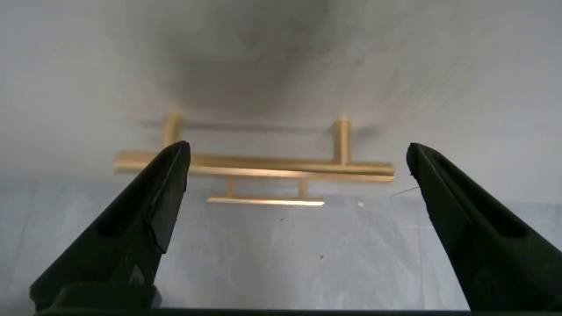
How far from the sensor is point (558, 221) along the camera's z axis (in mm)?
524

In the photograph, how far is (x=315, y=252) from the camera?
20.83 inches

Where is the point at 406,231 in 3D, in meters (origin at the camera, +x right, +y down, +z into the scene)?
(0.233, 0.135, 0.528)

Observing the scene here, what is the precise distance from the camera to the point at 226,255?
53.3 cm

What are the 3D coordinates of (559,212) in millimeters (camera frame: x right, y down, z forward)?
(521, 102, 530)

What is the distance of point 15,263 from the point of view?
1.687ft

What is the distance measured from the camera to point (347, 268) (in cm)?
52.8

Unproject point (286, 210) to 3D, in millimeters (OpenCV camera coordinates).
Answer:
(13, 97, 537)

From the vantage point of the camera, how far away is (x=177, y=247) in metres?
0.533

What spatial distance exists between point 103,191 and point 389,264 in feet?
1.817

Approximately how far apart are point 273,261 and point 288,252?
3.2 cm

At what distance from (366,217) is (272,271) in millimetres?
202

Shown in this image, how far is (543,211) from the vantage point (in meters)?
0.530

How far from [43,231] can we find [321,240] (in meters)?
0.515

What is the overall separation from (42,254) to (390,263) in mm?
635

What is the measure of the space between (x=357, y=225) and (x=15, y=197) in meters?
0.653

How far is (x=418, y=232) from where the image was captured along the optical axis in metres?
0.527

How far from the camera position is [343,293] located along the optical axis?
0.525 m
